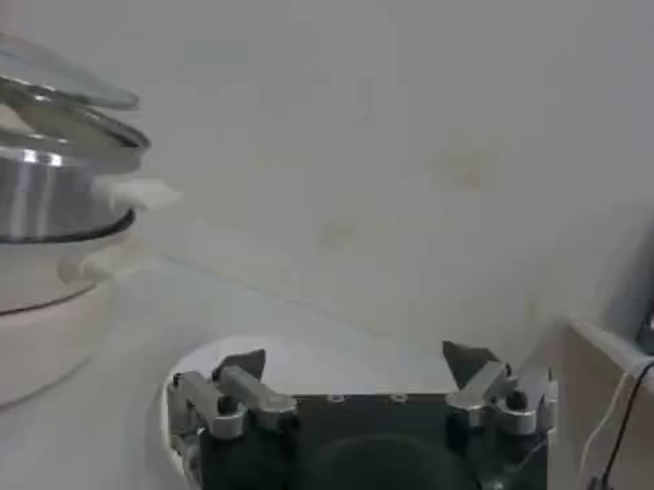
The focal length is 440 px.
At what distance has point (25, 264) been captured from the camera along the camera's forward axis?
11.78 inches

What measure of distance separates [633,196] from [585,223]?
0.089m

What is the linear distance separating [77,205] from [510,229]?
635mm

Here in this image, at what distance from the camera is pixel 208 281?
708mm

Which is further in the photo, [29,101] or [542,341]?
[542,341]

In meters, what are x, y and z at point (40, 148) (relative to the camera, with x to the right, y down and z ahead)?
(-0.184, -0.062, 0.281)

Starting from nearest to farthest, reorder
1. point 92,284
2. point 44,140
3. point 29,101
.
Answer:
point 44,140 → point 92,284 → point 29,101

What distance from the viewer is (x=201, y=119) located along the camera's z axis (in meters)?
0.708

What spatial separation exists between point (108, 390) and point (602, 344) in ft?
2.253

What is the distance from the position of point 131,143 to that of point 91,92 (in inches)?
13.03

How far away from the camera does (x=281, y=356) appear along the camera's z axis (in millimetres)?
548

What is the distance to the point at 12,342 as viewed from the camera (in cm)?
31.8

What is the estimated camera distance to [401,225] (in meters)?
0.723

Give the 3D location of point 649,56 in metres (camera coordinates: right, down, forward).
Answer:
(0.499, -0.291, 0.657)

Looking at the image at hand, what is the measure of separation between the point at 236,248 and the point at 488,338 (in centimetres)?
47.0

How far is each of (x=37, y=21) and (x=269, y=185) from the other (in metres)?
0.441

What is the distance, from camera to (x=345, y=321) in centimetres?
75.6

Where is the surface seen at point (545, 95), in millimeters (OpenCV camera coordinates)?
(343, -234, 672)

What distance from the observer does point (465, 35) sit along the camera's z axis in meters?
0.655

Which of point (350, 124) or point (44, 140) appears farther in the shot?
point (350, 124)

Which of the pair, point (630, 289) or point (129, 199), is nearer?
point (129, 199)

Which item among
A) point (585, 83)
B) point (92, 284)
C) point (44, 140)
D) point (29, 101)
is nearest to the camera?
point (44, 140)

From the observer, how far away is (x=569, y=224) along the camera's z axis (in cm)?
71.9
